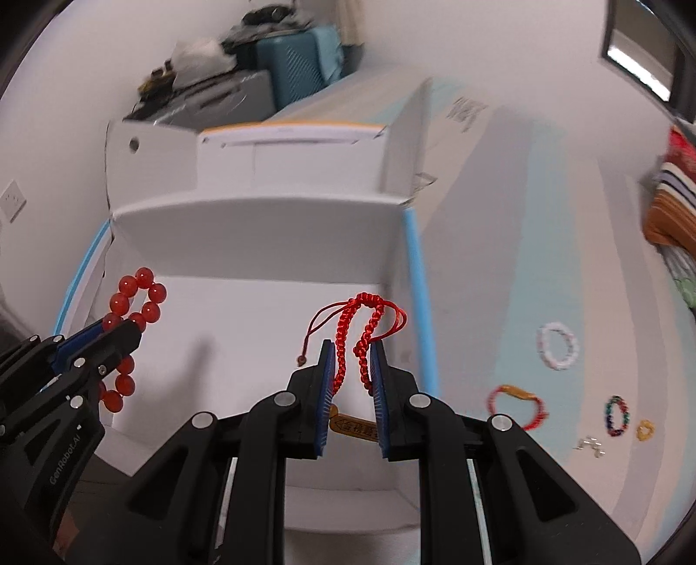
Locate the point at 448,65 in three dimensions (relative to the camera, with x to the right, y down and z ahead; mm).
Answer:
(373, -868, 756)

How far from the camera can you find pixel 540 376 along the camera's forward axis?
244 millimetres

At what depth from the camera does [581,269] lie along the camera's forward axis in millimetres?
352

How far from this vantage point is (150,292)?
0.441 feet

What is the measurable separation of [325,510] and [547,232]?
0.537 m

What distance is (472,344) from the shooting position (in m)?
0.270

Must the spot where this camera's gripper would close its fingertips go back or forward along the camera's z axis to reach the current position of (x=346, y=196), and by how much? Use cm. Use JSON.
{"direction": "forward", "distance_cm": 8.8}

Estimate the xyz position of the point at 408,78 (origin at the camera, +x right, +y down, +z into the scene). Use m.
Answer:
(0.204, -0.785, 0.794)

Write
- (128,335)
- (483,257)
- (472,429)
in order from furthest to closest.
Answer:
(483,257) → (128,335) → (472,429)

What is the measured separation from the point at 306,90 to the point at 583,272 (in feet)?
3.294

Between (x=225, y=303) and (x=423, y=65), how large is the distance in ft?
3.734

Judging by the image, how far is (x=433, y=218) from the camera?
1.289 feet

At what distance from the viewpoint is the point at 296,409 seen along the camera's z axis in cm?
7.2

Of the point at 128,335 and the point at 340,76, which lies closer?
the point at 128,335

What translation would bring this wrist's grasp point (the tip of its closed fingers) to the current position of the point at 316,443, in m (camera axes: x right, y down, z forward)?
(-0.012, 0.007, -0.066)

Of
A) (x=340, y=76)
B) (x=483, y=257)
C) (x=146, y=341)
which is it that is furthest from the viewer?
(x=340, y=76)

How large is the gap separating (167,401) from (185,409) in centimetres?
2.6

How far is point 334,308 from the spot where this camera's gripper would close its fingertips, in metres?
0.164

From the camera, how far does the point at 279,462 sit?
5.3 cm

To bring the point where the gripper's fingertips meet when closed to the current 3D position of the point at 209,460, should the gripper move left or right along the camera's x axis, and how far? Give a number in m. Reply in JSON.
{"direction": "left", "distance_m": 0.038}

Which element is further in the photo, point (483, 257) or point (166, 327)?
point (483, 257)

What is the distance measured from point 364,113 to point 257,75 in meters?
0.365

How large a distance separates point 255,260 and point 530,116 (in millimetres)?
1089

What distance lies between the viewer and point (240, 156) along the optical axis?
39.8cm

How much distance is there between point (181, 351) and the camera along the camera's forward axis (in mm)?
251

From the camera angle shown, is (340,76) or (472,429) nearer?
(472,429)

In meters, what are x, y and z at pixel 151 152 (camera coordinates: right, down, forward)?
(-0.288, -0.186, 0.263)
